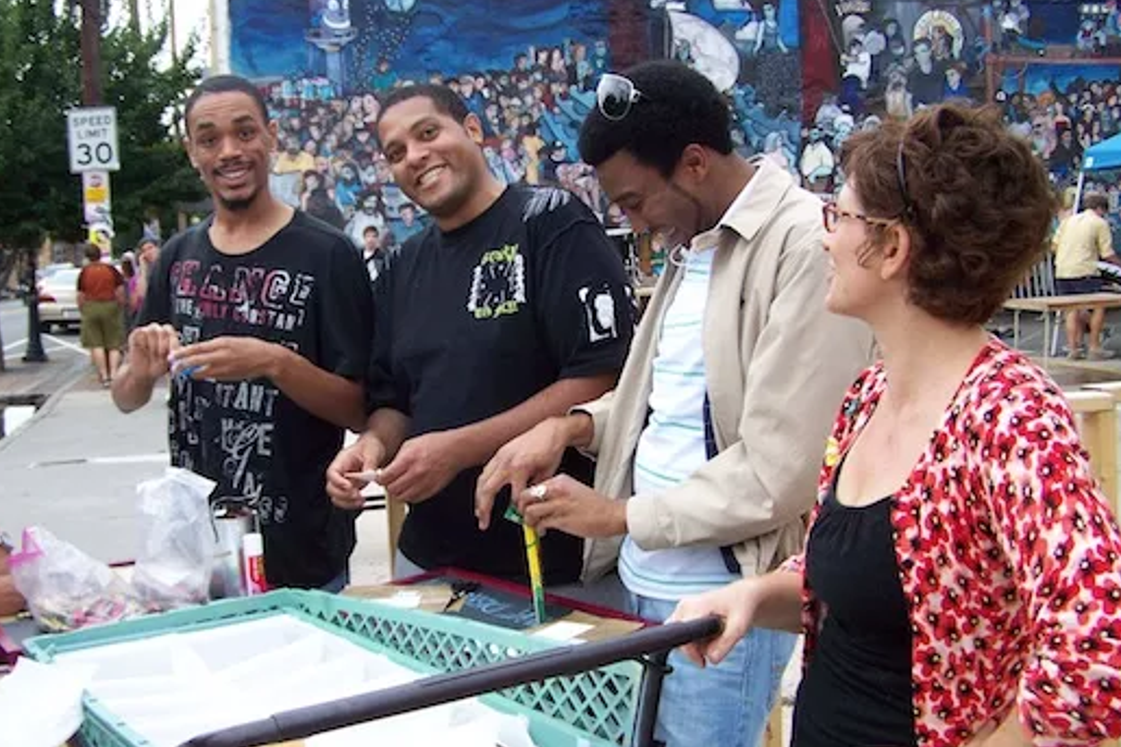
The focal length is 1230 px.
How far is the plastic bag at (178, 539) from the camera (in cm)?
262.9
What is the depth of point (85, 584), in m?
2.53
